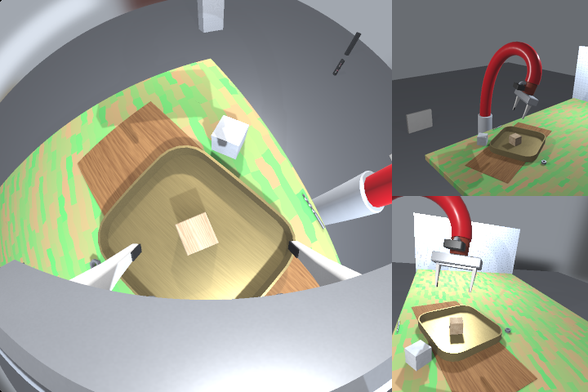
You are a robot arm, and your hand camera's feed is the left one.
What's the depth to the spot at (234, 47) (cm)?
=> 142.4 cm
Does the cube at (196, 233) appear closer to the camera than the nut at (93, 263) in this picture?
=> Yep
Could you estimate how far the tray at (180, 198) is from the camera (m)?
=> 0.284 m
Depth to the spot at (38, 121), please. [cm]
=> 147.8 cm
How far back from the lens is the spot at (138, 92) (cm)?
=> 36.3 cm
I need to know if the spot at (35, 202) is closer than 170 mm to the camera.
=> Nope
